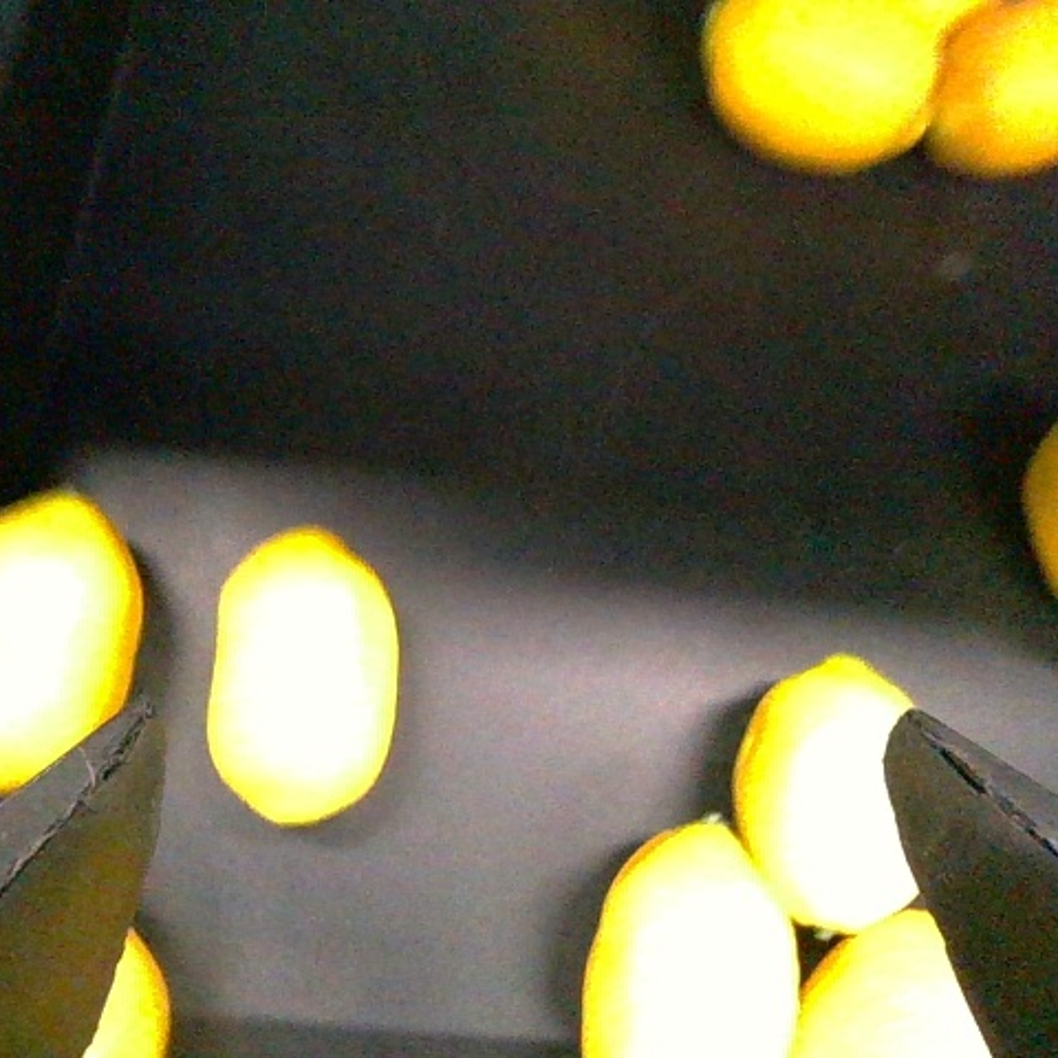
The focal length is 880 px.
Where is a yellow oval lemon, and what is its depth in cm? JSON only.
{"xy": [303, 706], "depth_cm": 23.7}
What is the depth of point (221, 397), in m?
0.312
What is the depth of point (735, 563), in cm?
30.7
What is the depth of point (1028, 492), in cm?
30.7
